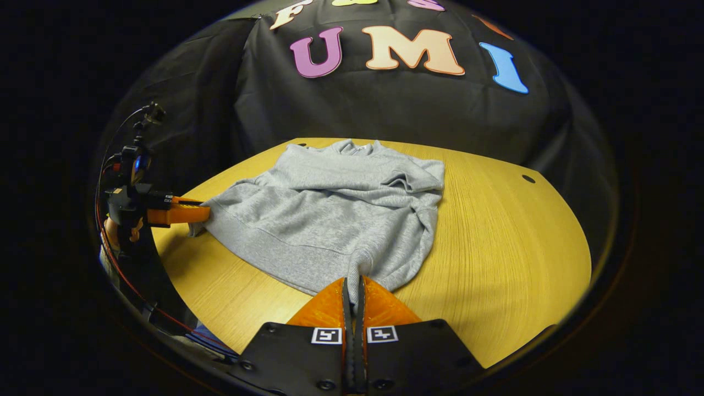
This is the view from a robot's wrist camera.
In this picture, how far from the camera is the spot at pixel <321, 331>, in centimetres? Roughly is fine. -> 6 centimetres.
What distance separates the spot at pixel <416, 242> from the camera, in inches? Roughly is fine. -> 8 inches.
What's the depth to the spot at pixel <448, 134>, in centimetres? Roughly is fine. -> 53 centimetres.
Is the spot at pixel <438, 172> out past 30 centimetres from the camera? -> Yes.
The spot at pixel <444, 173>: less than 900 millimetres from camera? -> Yes.
